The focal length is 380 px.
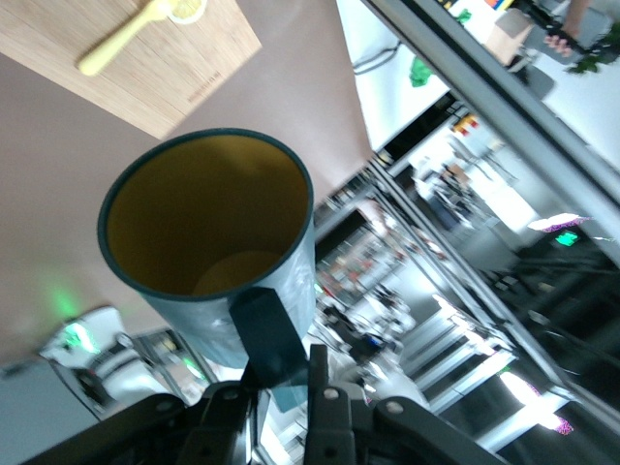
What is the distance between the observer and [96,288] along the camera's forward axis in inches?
38.04

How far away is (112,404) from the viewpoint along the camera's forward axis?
3.357ft

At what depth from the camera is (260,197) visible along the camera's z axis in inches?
7.15

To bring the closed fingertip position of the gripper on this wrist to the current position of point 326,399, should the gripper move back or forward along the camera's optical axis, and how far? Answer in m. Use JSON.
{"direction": "back", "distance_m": 0.049}

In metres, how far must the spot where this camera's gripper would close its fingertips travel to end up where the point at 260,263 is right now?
0.070

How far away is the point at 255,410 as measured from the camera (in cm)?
12.5

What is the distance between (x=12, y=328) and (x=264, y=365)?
3.328 ft

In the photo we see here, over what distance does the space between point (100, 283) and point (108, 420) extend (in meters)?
0.984

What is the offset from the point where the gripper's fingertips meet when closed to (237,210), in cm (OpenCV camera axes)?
(-2.8, -7.5, 2.7)

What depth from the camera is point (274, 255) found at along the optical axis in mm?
214

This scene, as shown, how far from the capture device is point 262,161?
0.164 meters

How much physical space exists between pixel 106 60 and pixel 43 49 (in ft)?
0.216

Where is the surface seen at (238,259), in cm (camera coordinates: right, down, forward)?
(-4.3, 1.3, 21.6)

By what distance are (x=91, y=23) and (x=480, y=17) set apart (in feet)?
3.796

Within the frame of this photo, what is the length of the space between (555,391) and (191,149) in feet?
5.437

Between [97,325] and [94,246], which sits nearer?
[94,246]

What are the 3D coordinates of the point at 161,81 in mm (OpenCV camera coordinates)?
(-225, -230, 553)

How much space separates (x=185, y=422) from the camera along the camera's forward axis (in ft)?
0.363

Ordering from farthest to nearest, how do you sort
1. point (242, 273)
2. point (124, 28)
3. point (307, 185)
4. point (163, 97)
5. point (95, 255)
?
point (95, 255) > point (163, 97) > point (124, 28) > point (242, 273) > point (307, 185)

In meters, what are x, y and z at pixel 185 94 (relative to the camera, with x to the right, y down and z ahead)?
(-0.208, -0.232, 0.609)

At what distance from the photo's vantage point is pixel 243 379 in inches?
5.06

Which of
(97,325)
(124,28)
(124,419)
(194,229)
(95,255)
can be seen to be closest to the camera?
(124,419)

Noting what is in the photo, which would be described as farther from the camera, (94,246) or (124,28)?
(94,246)

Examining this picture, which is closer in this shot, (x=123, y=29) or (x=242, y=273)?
(x=242, y=273)

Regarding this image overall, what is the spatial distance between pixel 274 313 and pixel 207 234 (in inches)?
3.67

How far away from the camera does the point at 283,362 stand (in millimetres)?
119

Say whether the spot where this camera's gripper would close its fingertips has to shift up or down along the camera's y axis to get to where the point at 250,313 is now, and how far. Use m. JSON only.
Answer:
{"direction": "up", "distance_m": 0.038}
